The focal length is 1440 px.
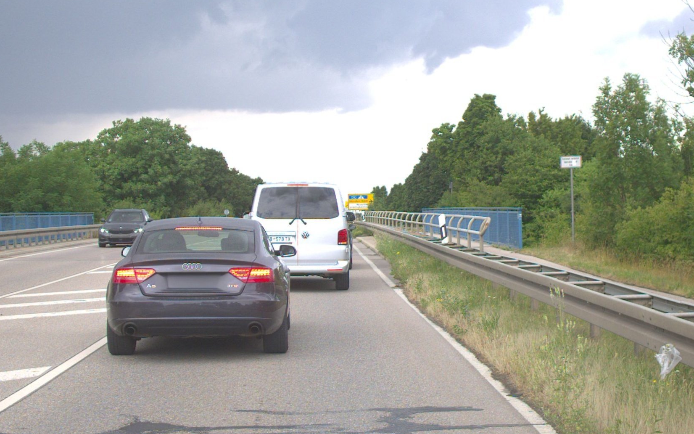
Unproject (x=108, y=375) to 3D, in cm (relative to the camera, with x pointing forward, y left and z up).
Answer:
(1309, 217, -144)

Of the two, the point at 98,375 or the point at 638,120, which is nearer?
the point at 98,375

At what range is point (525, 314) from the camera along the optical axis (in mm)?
16748

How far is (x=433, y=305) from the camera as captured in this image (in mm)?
21127

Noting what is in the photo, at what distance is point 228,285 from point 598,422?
550 centimetres

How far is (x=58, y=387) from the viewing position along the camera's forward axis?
1221cm

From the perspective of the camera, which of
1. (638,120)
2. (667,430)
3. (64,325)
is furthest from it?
(638,120)

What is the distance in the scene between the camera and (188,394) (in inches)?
461

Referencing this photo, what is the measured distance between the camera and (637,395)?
9828 mm

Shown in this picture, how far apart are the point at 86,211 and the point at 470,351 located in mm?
57850

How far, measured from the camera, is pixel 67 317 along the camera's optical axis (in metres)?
19.9

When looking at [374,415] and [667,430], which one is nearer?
[667,430]

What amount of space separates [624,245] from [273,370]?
24.2m

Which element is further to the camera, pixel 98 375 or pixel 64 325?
pixel 64 325

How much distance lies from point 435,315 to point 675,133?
18.8 metres

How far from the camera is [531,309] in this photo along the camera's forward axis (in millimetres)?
17789

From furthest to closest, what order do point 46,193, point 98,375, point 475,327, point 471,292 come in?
point 46,193 → point 471,292 → point 475,327 → point 98,375

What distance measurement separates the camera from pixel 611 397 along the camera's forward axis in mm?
9824

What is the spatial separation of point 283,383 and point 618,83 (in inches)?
1080

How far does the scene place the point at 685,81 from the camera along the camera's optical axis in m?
24.0

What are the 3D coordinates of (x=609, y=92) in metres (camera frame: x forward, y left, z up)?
(38.19, -6.95, 3.27)

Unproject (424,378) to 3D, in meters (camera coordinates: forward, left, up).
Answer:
(12.75, -0.69, -1.42)

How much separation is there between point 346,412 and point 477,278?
1324 cm
